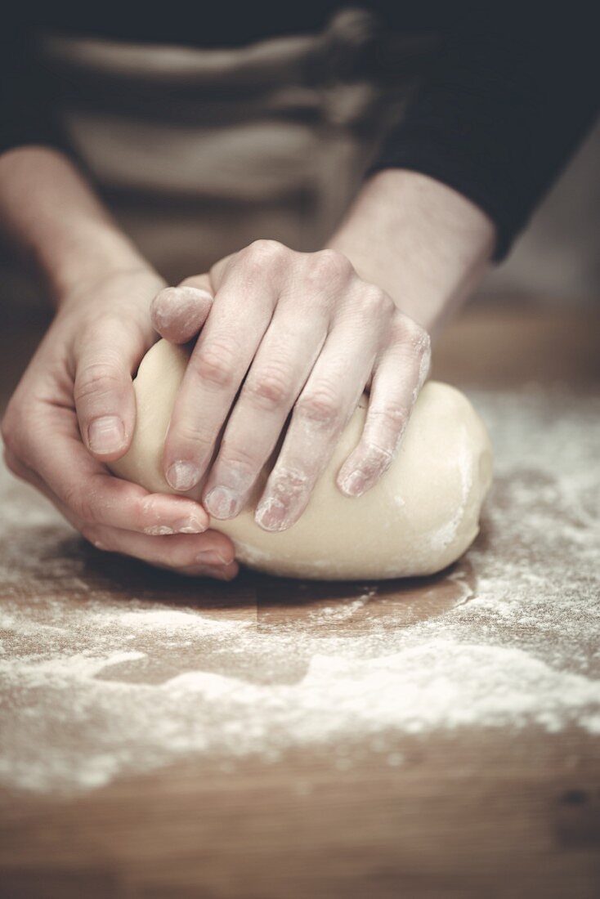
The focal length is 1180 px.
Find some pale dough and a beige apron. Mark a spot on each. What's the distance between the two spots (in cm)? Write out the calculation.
Pale dough: pixel (334, 521), depth ≈ 49.2 cm
Beige apron: pixel (232, 133), depth ≈ 75.4 cm
Offset in the image plane ≈ 23.8 cm
Depth offset = 75.4 − 49.2 = 26.2 cm
Total distance = √(offset in the image plane² + depth offset²) = √(23.8² + 26.2²) = 35.4 cm
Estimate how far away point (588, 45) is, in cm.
61.5
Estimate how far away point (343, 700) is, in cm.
43.0
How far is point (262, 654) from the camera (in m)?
0.458
